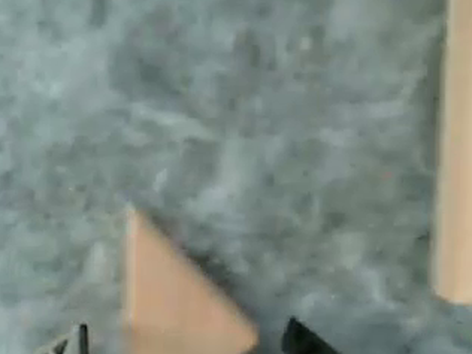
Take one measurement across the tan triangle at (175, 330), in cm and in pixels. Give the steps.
Physical size ~ 2.5 cm
Edges: (124, 329), (257, 334)
Size in pixels = sqrt((257 - 124)**2 + (334 - 329)**2) = 133 px
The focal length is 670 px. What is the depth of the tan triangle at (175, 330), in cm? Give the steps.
Depth = focal length * physical size / size in pixels = 670 * 2.5 / 133 = 12.6 cm
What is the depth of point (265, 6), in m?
0.118
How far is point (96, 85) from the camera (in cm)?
12.1
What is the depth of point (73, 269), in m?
0.129
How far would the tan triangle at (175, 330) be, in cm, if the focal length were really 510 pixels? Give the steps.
Depth = focal length * physical size / size in pixels = 510 * 2.5 / 133 = 9.6 cm
